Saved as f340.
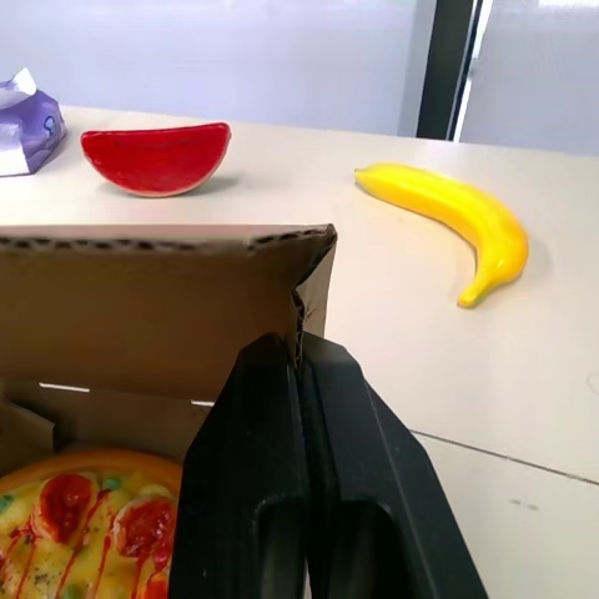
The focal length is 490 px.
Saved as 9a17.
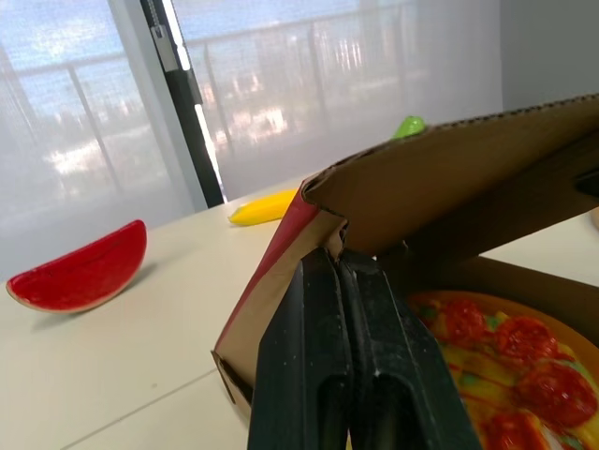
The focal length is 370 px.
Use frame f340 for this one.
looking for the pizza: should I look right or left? left
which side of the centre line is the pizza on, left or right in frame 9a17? right
